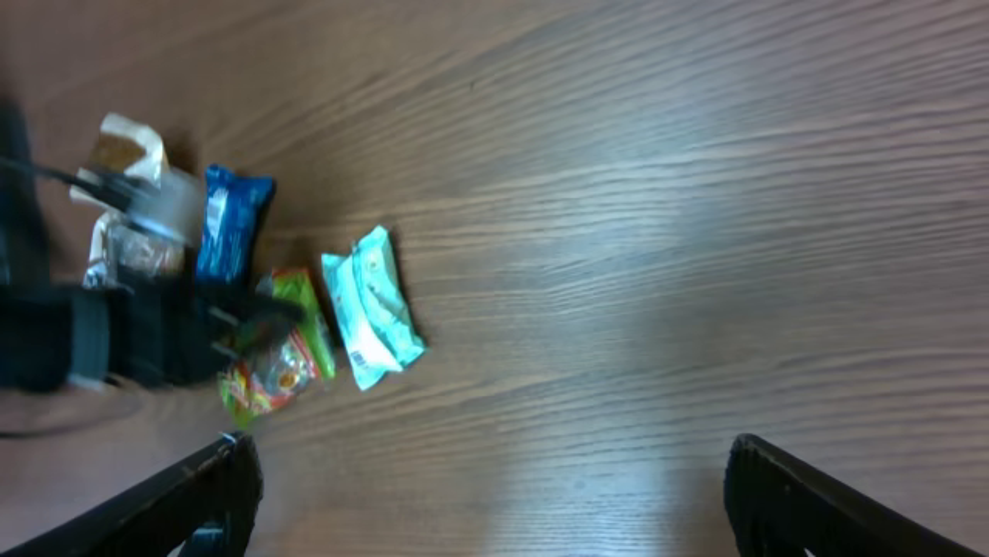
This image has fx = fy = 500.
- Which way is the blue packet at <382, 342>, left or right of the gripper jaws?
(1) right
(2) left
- 2
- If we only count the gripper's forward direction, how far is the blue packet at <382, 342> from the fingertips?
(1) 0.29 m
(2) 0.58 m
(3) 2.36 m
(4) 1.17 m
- 1
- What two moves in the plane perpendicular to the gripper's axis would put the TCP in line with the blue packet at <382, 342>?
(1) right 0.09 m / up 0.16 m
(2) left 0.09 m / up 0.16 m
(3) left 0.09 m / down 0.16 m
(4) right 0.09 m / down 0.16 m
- 3
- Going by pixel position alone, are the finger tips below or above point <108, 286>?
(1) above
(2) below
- 2
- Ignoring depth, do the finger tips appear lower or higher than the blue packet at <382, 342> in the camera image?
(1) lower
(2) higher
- 1
